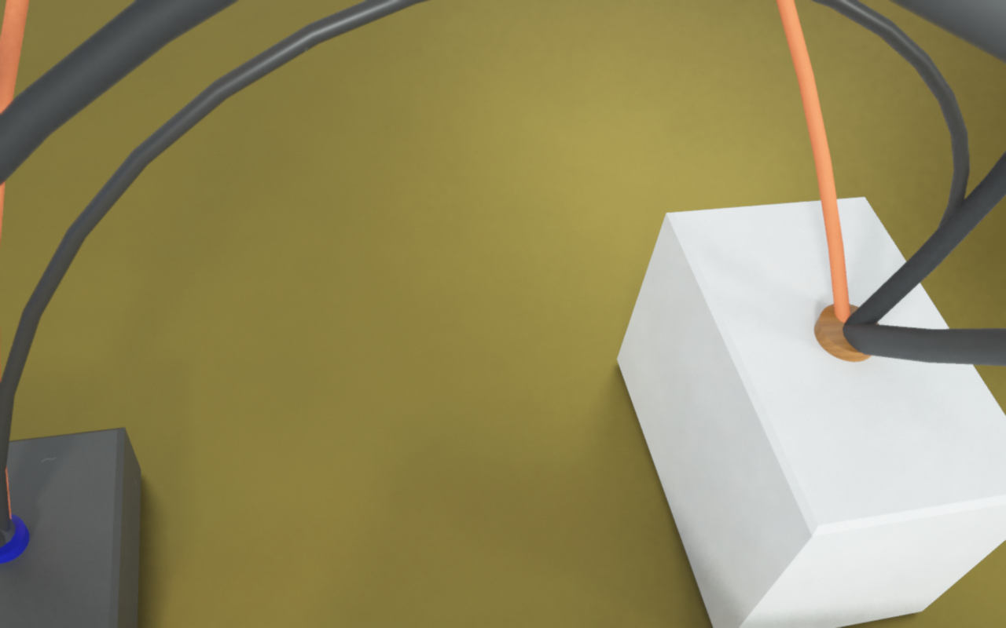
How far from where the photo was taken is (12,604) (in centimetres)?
28.0

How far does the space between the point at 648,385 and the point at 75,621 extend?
0.710 feet

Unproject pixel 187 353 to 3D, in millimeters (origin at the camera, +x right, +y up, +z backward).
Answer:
(-130, -16, -385)

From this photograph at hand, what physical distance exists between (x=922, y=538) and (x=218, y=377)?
264mm

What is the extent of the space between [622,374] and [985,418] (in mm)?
147

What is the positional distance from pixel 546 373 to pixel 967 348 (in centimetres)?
18.2

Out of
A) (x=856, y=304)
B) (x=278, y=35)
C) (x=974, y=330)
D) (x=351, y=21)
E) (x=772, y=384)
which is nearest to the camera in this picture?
(x=351, y=21)

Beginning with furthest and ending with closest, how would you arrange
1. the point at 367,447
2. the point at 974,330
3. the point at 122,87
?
the point at 122,87, the point at 367,447, the point at 974,330

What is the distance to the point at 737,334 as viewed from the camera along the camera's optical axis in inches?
11.83

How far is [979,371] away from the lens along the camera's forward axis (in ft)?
1.393

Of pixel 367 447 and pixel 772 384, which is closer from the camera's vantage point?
pixel 772 384

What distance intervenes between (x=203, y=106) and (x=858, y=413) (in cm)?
20.8

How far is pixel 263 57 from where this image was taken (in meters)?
0.183

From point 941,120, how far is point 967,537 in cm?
33.3

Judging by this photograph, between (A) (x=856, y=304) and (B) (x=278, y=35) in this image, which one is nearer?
(A) (x=856, y=304)

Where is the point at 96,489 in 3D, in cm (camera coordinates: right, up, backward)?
(-13.4, -5.8, -30.7)

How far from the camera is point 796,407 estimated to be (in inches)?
11.20

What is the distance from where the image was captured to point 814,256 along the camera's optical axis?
0.327m

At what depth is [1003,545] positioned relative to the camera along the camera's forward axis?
1.209ft

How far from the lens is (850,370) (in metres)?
0.296

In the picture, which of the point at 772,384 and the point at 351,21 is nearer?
the point at 351,21

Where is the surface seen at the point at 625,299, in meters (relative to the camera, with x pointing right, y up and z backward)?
(0.056, 0.007, -0.429)

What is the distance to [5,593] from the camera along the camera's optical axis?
0.282m
